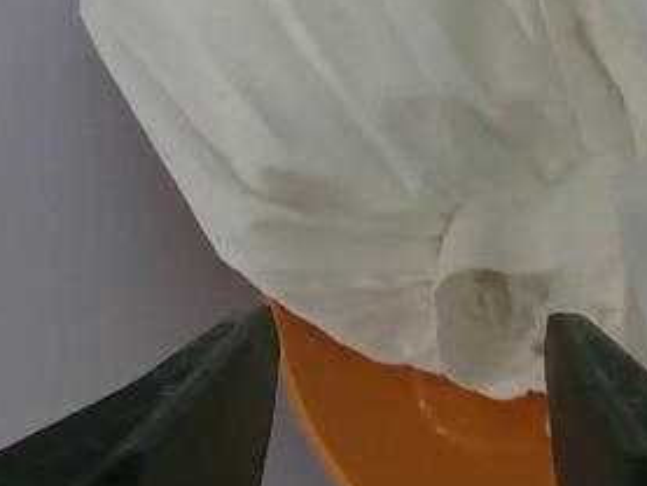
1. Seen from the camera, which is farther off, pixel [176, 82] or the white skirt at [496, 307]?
The white skirt at [496, 307].
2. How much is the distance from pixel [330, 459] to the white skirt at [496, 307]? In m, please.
Around 0.073 meters.
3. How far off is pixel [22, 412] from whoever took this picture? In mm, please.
Around 295 millimeters.
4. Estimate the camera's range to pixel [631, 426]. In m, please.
Around 0.091 meters.
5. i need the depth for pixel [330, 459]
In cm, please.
Around 30.0 centimeters.
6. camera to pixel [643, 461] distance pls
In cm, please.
Around 8.1 centimeters.
